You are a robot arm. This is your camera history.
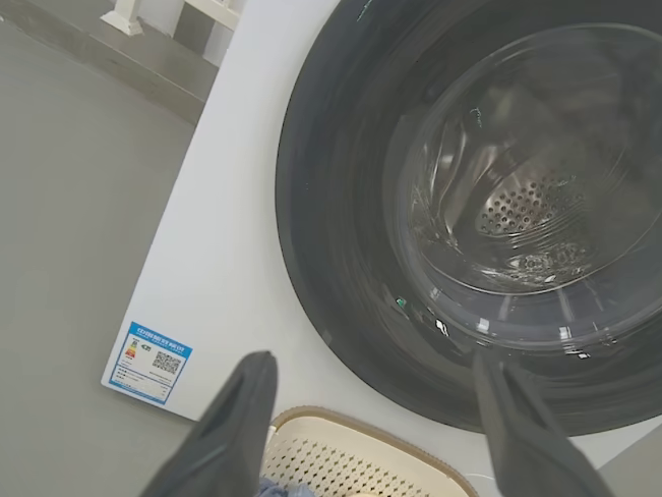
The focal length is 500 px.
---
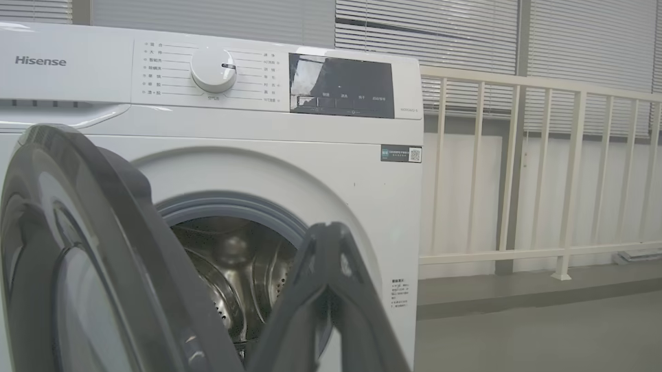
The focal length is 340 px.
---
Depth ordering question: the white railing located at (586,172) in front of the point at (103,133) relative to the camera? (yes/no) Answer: No.
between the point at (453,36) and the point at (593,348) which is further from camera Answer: The point at (453,36), it's more distant.
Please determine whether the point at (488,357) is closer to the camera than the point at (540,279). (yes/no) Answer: Yes.
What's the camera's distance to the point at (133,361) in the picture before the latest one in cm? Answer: Depth: 57.0 centimeters.
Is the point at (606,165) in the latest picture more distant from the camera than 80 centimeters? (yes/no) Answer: Yes.
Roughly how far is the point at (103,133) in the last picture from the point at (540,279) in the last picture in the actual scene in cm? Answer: Around 168.2 centimeters.
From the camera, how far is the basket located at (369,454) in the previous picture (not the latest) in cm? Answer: Looks like 59.1 centimeters.
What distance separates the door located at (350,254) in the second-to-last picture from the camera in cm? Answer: 44.9 centimeters, roughly.
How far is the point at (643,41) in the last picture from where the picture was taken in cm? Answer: The depth is 155.7 centimeters.
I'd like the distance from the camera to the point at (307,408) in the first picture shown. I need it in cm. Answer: Its depth is about 56.4 centimeters.
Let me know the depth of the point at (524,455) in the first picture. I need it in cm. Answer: Approximately 8.0 centimeters.
